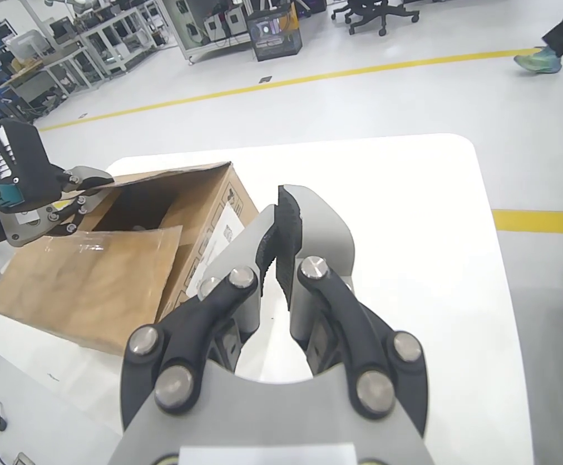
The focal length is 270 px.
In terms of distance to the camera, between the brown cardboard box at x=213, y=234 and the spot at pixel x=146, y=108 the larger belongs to the spot at pixel x=146, y=108.
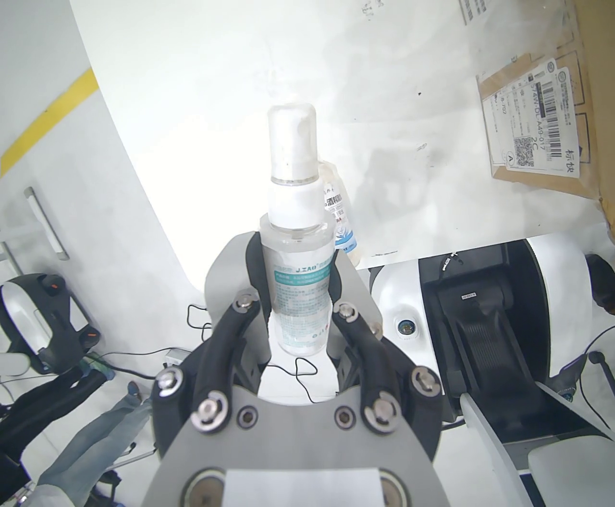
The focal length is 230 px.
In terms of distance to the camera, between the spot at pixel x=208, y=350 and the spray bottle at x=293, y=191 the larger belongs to the spray bottle at x=293, y=191.
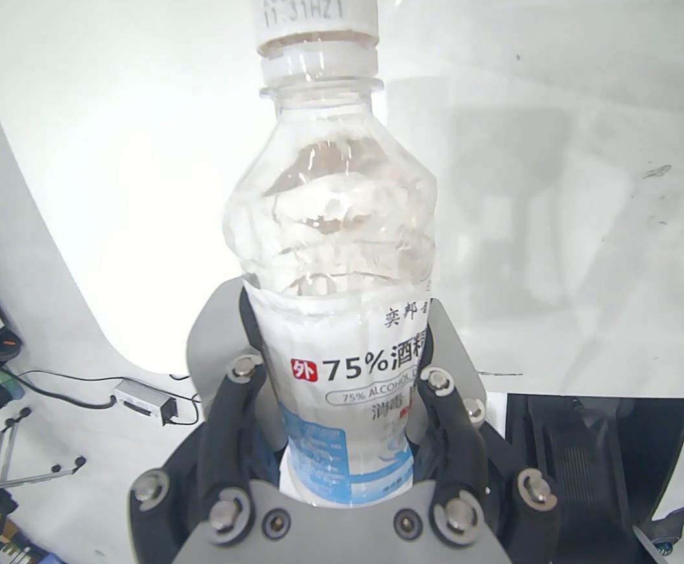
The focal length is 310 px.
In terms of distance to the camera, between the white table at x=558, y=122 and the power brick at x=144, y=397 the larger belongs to the power brick.
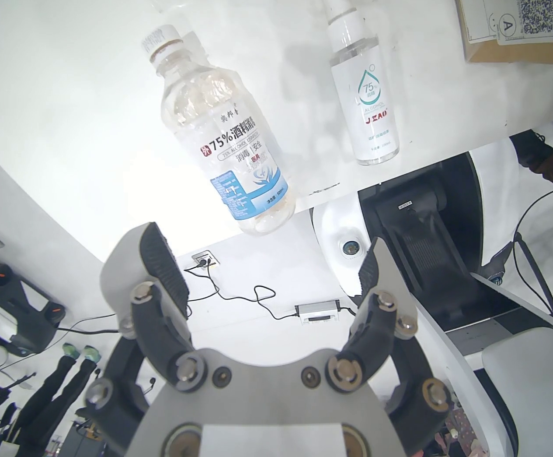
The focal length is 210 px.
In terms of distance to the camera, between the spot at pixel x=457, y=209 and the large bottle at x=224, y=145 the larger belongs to the spot at pixel x=457, y=209.
